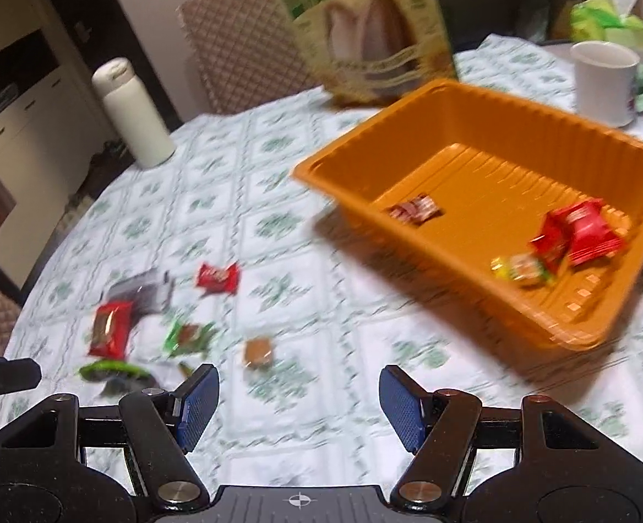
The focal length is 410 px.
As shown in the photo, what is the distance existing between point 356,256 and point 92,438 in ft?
0.961

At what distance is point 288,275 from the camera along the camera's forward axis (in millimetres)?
360

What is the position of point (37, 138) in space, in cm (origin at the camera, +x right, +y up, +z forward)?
(-180.6, 81.1, 210.3)

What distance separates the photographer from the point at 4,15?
1759 millimetres

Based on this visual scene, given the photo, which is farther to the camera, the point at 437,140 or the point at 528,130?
the point at 437,140

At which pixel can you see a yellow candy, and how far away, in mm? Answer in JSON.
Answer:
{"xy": [523, 269], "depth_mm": 278}

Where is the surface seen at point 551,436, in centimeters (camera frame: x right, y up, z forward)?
(5.0, -3.7, 7.3)

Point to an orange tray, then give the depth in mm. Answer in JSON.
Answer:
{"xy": [631, 157], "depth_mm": 265}

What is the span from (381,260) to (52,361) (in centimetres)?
36.4

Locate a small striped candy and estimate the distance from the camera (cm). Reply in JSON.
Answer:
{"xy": [414, 210], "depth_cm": 35.1}

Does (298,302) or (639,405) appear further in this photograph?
(298,302)

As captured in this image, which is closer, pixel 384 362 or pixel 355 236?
pixel 384 362

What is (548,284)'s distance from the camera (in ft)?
0.893

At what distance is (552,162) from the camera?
1.100 feet

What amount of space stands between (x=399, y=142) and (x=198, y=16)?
97.1 centimetres

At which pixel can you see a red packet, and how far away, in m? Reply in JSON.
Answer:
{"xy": [575, 232], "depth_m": 0.271}

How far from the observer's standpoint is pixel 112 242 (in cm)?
50.0

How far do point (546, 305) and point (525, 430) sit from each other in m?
0.227

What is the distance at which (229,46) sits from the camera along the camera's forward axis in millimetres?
1085

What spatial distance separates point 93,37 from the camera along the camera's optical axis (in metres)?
2.454

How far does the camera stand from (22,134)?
6.432ft
